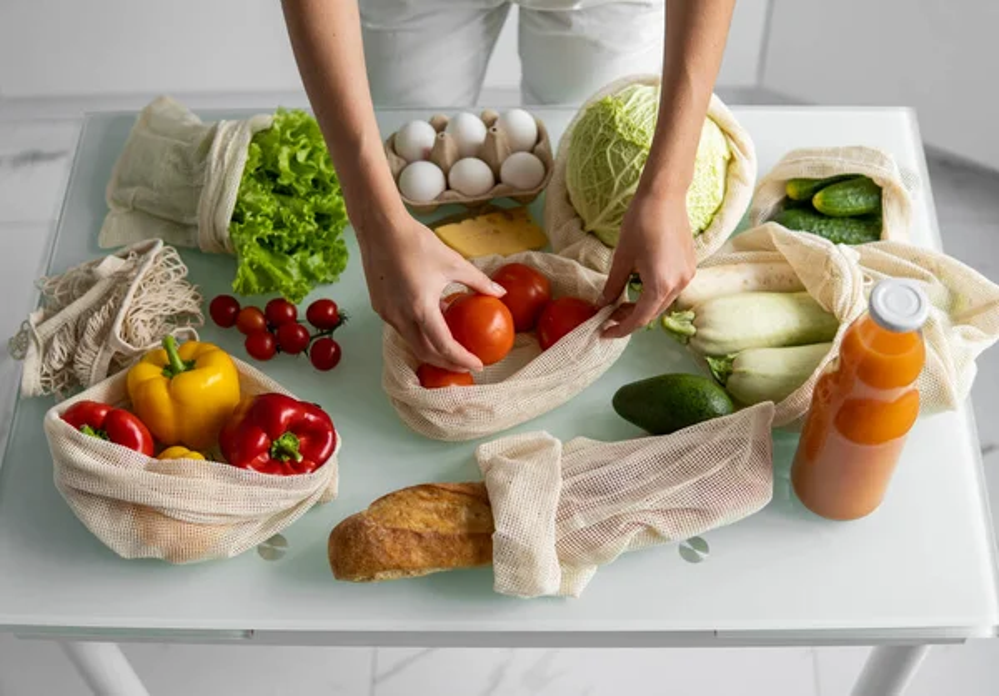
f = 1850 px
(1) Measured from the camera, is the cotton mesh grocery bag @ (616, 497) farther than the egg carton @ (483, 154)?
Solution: No
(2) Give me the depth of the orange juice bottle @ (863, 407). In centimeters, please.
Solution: About 140.8 centimeters
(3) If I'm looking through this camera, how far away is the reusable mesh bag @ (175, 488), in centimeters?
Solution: About 149.2 centimeters
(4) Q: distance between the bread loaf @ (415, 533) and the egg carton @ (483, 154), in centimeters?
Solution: About 41.9 centimeters
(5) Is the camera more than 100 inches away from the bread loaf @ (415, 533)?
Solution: No
